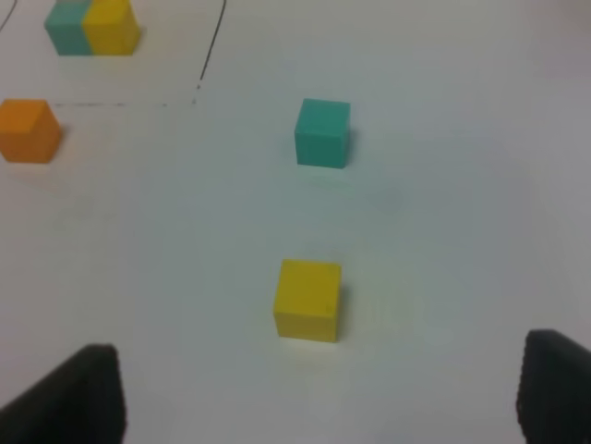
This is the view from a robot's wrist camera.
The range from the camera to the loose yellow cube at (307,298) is 12.6 inches.
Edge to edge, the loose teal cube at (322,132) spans 1.6 inches.
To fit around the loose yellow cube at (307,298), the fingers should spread 1.5 inches.
